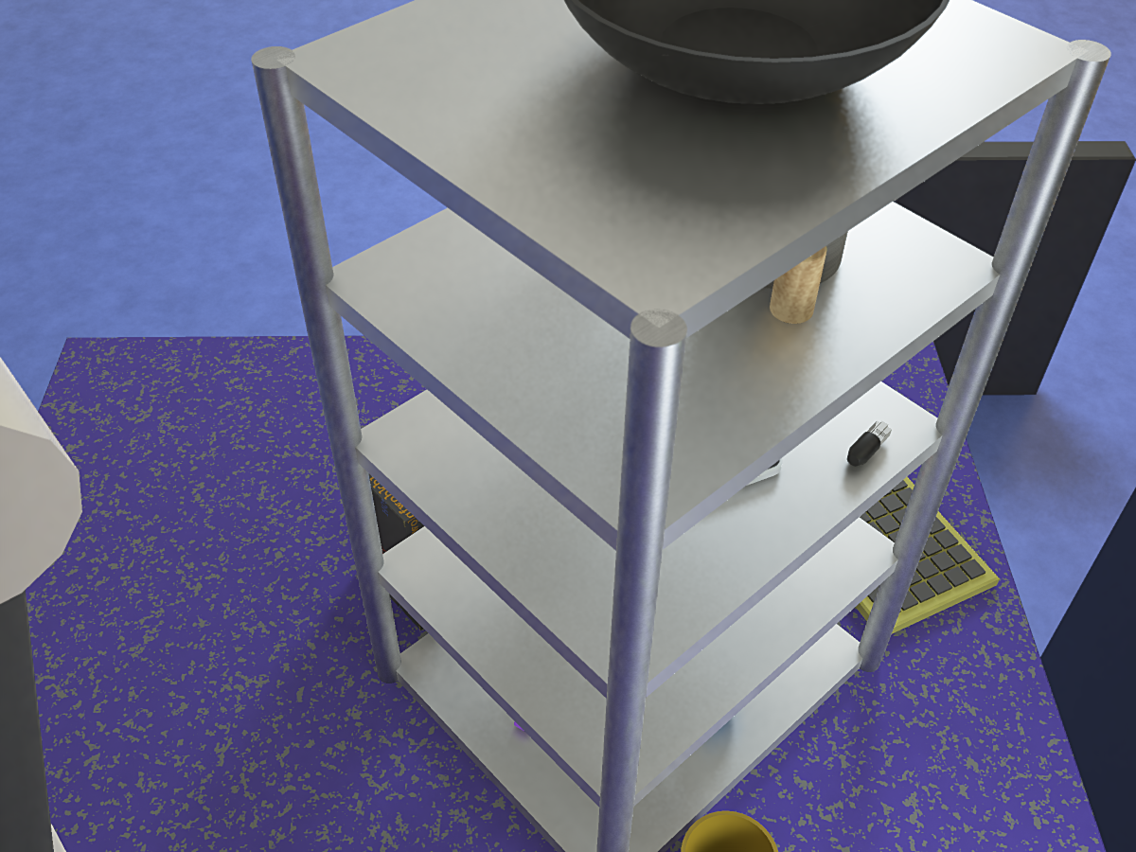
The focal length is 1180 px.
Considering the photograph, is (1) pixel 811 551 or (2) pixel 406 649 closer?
(1) pixel 811 551

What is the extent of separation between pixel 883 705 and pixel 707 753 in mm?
163

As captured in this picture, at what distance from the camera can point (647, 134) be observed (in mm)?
545

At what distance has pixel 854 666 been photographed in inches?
39.44

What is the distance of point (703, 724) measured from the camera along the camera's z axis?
2.647 ft

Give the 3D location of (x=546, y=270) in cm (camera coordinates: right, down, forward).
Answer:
(-0.9, -6.5, 49.5)

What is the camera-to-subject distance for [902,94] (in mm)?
571

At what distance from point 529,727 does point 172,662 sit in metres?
0.377

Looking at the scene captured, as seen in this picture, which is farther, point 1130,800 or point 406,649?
point 1130,800

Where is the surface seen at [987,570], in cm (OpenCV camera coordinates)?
(38.1, 13.1, 107.3)

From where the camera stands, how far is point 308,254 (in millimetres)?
666

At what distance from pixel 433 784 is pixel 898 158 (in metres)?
0.631

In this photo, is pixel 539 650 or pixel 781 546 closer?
pixel 781 546

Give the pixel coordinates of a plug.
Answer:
(868, 443)

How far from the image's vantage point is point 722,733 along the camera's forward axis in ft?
3.142

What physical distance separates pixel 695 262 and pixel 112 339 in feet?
3.213

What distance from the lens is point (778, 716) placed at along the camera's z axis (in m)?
0.969

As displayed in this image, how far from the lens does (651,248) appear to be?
19.21 inches
